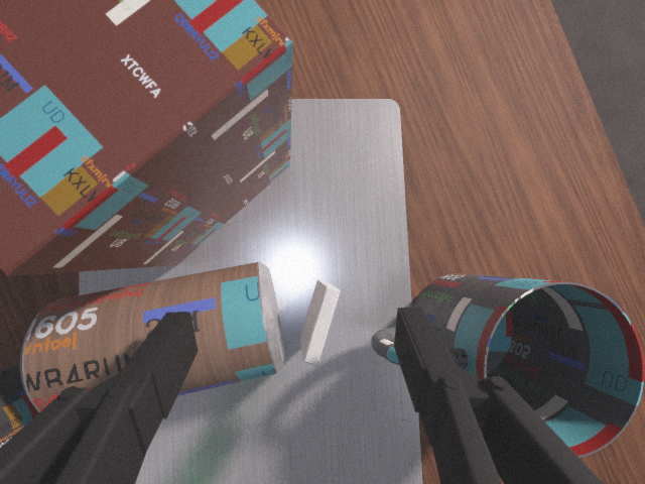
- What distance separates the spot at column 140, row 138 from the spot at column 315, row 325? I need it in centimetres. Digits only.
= 12.3
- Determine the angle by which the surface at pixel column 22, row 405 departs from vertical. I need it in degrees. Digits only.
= 0
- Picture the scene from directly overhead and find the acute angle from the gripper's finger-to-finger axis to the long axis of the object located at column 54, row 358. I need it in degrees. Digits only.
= 10
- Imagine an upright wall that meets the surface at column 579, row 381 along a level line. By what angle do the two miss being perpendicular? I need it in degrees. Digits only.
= 90
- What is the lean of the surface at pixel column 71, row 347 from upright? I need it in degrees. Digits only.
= 74
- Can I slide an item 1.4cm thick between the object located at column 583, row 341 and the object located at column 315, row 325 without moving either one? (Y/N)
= Y
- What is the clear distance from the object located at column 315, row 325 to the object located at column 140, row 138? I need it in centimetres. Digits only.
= 7.3
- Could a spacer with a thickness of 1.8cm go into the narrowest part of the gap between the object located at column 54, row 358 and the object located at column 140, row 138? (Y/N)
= N
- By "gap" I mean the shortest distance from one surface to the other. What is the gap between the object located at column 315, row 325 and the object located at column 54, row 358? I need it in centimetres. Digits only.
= 1.1
